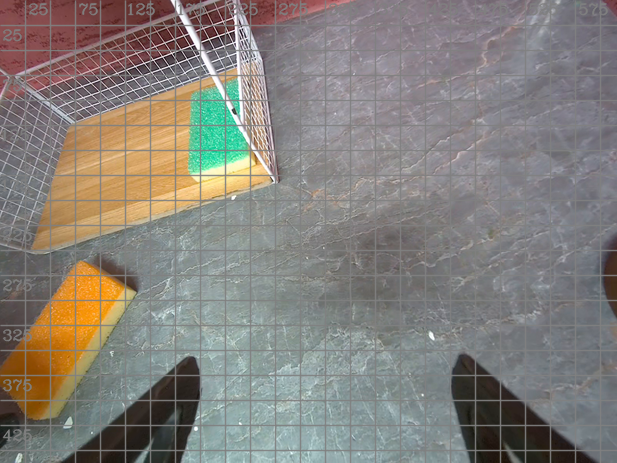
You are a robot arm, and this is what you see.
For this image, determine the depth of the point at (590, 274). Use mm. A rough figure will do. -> 190 millimetres
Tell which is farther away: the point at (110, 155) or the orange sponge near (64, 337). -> the point at (110, 155)
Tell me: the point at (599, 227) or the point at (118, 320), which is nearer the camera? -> the point at (599, 227)
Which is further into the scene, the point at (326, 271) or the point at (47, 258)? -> the point at (47, 258)
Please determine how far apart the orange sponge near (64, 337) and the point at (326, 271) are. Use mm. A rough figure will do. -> 252 millimetres
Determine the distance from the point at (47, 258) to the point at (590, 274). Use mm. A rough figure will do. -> 545 millimetres
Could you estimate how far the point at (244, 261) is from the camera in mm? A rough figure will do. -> 264 millimetres
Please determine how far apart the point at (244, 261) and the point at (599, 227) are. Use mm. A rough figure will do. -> 310 millimetres
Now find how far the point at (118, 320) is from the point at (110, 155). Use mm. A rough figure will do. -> 201 millimetres
